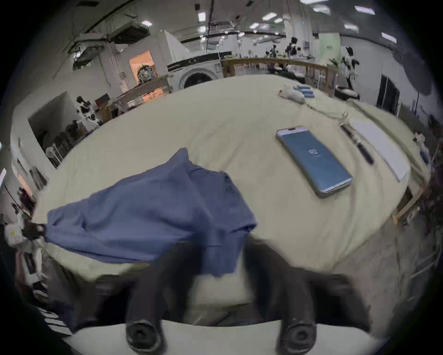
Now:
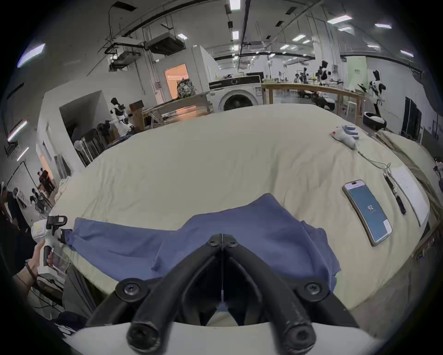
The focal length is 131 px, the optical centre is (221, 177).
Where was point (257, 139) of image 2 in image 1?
[198, 108]
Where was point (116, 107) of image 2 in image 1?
[82, 105]
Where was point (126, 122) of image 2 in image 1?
[93, 118]
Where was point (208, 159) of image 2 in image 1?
[149, 133]
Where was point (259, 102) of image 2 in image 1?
[220, 78]
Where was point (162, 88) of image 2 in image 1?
[127, 77]
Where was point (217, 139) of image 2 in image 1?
[163, 115]
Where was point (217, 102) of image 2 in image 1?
[177, 83]
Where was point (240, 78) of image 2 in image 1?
[198, 57]
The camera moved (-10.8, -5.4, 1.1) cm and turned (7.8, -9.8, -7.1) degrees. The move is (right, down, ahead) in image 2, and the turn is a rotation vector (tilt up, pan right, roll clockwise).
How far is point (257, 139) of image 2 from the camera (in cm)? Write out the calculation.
In image 1: (198, 108)
Lens distortion: too large to triangulate
Depth by eye: about 44.1 cm
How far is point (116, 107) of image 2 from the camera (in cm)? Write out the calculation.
In image 1: (82, 105)
Lens distortion: too large to triangulate
Depth by eye: about 260.1 cm
